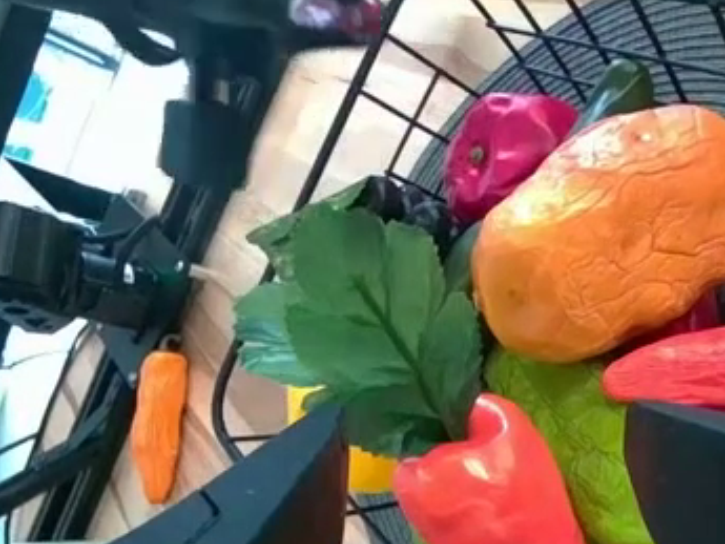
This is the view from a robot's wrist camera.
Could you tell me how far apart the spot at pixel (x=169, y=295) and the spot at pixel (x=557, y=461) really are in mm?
475mm.

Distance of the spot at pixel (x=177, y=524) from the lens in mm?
66mm.

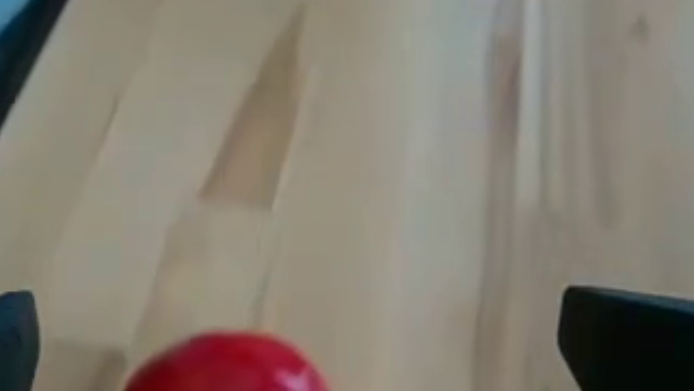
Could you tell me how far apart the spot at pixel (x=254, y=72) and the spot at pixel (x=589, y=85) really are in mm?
146mm.

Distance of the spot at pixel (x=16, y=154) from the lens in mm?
291mm.

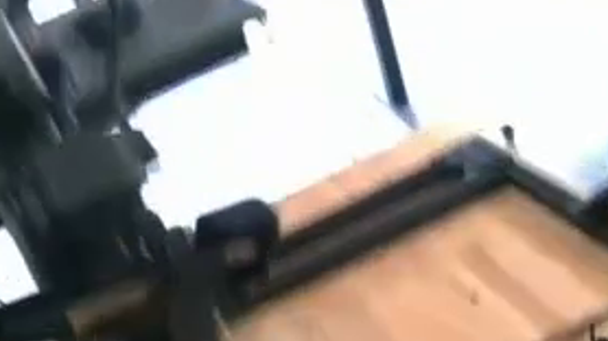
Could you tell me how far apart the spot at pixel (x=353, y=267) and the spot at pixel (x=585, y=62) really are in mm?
2400mm.

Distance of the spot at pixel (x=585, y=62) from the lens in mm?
2782mm.

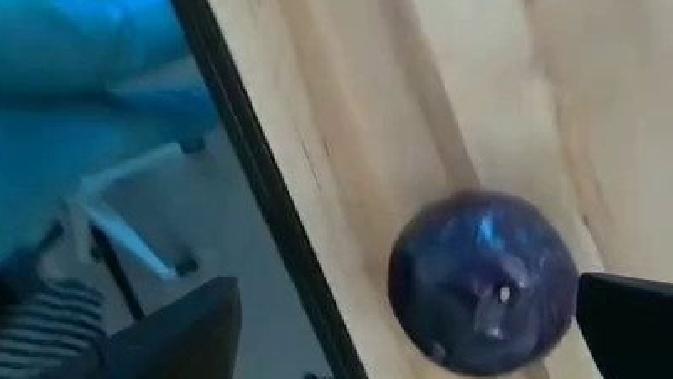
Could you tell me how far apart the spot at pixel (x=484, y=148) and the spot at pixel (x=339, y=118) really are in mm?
65mm.

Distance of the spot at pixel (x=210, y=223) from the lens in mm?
1245mm.

